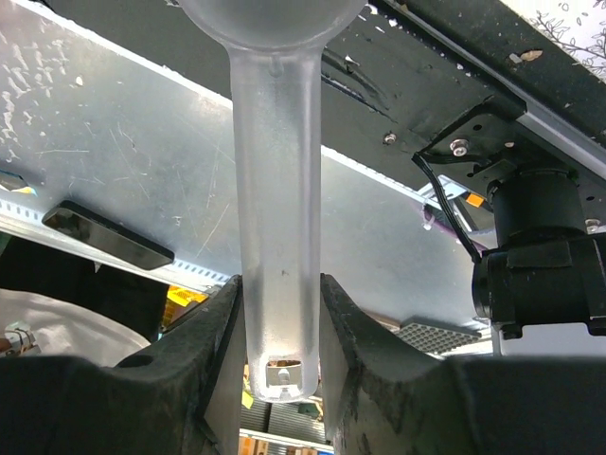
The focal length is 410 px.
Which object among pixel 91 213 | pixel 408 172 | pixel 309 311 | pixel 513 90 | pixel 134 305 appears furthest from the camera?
pixel 134 305

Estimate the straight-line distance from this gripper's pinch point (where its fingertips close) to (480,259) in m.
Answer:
0.204

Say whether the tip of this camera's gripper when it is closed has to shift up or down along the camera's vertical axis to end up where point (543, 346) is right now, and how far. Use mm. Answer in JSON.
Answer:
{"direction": "down", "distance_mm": 51}

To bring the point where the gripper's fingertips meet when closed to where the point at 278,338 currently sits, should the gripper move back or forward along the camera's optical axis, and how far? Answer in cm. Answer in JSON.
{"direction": "back", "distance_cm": 2.0}

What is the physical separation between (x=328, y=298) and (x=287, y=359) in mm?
32

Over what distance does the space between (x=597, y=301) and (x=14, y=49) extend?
17.06 inches

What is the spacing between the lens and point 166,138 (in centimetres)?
37.0

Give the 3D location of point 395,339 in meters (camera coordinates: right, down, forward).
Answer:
(0.019, 0.023, 0.086)

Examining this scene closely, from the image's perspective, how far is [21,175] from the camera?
0.453 m

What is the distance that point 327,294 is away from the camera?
0.381 feet

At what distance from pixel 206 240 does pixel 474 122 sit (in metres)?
0.354

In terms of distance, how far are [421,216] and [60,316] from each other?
702 millimetres

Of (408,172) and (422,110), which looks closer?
(422,110)

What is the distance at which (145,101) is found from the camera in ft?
1.095

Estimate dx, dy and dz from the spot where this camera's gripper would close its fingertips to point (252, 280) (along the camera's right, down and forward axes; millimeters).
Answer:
(-8, -4, -26)

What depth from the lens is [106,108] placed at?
345 mm

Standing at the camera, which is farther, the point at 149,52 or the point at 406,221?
the point at 406,221

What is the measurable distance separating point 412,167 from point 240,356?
294 millimetres

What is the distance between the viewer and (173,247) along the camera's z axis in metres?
0.568

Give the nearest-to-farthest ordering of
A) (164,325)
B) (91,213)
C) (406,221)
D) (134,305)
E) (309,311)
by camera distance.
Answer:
(309,311) < (406,221) < (91,213) < (134,305) < (164,325)

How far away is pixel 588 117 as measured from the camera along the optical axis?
12.74 inches

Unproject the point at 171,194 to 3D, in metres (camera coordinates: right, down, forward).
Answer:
(-0.147, -0.036, 0.452)

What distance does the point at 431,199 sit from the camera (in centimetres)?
40.4

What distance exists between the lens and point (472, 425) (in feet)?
0.100

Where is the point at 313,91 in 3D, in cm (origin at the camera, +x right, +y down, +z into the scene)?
(0.3, -3.5, 10.5)

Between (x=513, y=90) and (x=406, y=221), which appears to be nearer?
(x=513, y=90)

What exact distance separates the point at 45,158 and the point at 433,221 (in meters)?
0.414
